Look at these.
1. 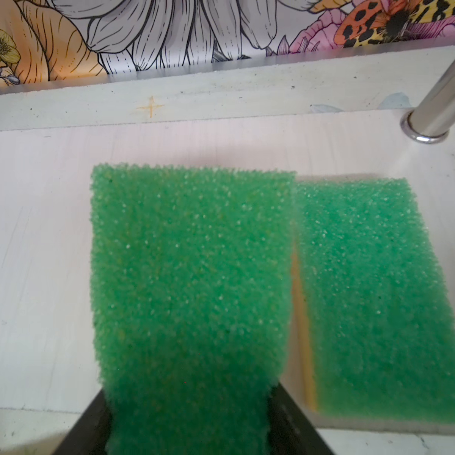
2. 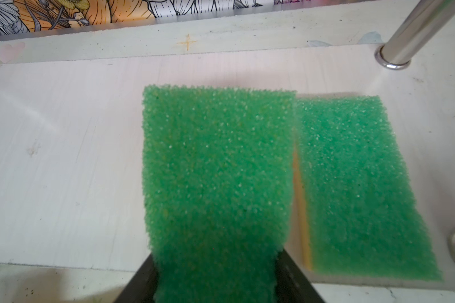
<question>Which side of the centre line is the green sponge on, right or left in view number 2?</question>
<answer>right</answer>
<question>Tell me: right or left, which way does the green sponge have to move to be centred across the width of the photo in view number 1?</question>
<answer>left</answer>
